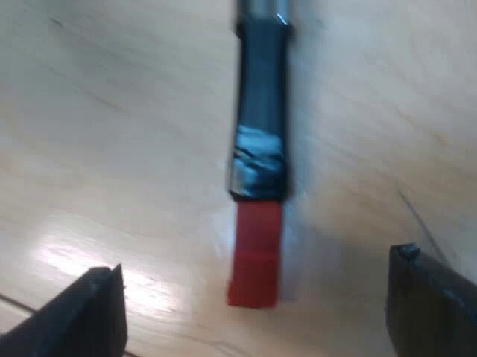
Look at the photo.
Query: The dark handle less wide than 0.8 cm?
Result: No.
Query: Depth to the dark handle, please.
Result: Approx. 18.4 cm.
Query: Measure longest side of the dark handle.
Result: Approx. 7.2 cm.
